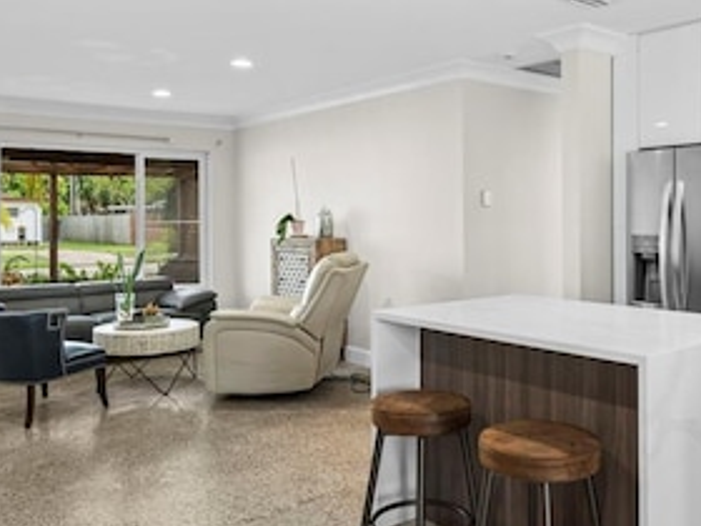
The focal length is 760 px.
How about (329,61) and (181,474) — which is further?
(329,61)

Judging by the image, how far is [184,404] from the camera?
5586 millimetres

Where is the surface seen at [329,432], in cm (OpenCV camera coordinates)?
(-11, 102, 480)

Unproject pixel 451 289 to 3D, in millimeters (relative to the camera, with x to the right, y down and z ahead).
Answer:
(802, 191, 5820)

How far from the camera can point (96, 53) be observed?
541 cm

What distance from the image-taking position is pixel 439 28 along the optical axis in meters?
4.57

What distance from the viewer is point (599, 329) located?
2.55 meters

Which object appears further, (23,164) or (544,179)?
(23,164)

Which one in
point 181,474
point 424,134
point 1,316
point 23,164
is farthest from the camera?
point 23,164

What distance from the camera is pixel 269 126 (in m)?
8.13

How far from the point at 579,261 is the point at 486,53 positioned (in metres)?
1.68

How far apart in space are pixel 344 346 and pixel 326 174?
164 cm

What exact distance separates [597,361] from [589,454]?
0.40 m

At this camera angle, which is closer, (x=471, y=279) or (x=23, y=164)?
(x=471, y=279)

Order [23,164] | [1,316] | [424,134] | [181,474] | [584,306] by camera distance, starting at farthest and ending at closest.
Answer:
1. [23,164]
2. [424,134]
3. [1,316]
4. [181,474]
5. [584,306]

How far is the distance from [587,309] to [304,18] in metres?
2.45

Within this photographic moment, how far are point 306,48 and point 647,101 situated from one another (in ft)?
7.52

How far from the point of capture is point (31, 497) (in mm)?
3915

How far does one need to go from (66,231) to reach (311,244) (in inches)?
110

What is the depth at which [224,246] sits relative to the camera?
8.82 metres

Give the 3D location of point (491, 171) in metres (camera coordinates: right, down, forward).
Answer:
(1.14, -0.74, 5.92)

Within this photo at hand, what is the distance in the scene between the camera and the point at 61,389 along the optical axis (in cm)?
622

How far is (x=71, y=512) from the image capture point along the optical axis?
370 cm
